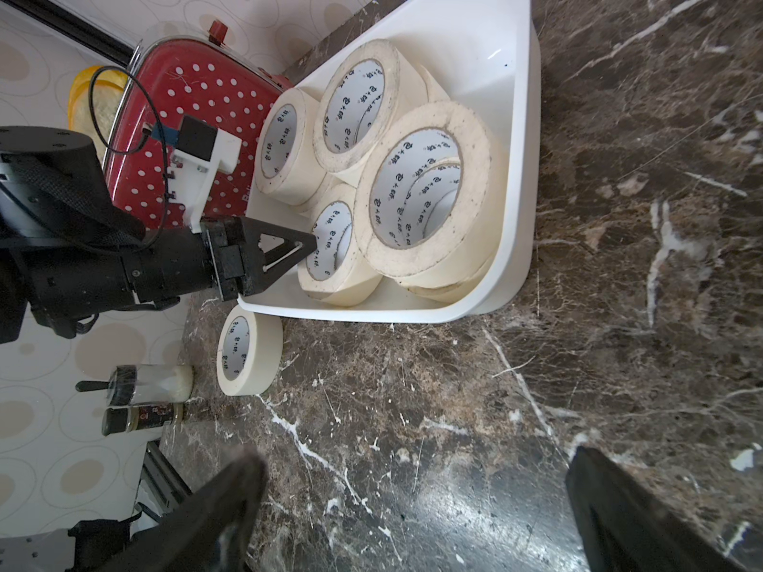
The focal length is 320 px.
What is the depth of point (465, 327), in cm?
26.0
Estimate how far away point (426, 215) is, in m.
0.298
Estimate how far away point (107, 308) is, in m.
0.251
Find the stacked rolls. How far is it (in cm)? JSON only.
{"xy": [472, 149], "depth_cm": 19.1}
